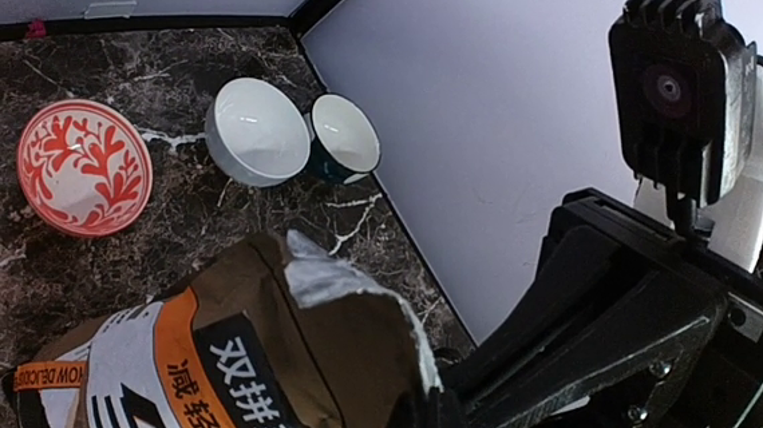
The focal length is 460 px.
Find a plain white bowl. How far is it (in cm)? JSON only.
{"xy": [257, 135], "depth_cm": 48.0}
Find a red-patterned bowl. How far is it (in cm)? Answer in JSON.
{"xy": [85, 163], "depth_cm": 31.8}
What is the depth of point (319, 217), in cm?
54.3
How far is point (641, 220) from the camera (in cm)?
14.8
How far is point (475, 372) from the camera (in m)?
0.110
